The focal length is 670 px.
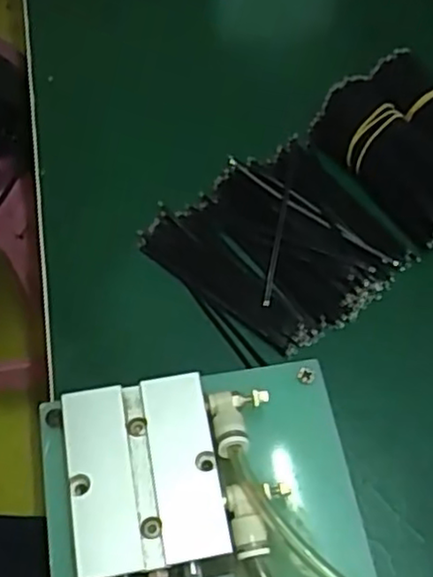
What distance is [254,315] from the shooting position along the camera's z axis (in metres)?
0.32

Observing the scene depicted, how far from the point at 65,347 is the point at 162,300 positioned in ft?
0.17

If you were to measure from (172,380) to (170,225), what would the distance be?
0.11 meters

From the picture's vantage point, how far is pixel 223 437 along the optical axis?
254 mm

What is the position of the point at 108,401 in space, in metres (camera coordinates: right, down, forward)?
(-0.042, 0.045, 0.261)

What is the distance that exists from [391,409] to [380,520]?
55mm

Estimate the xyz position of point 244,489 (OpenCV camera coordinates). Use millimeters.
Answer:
(10, 76, 246)

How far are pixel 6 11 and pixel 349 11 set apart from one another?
52.57 inches

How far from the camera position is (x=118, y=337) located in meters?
0.33

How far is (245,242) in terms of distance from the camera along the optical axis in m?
0.35

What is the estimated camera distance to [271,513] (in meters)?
0.24

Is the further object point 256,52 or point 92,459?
point 256,52

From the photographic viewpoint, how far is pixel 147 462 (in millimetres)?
250

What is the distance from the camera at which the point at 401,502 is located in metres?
0.27

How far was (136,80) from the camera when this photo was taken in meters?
0.70

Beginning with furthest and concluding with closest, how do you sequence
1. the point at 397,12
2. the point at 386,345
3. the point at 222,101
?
the point at 222,101, the point at 397,12, the point at 386,345

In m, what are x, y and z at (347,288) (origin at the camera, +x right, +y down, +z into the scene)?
(0.063, 0.001, 0.320)

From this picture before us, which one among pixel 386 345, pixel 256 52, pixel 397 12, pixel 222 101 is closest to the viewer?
pixel 386 345

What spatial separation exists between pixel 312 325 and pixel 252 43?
362mm

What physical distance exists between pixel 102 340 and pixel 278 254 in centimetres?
9.5

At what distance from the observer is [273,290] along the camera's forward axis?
32.5cm

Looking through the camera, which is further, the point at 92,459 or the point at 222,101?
the point at 222,101

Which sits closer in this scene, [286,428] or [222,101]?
[286,428]
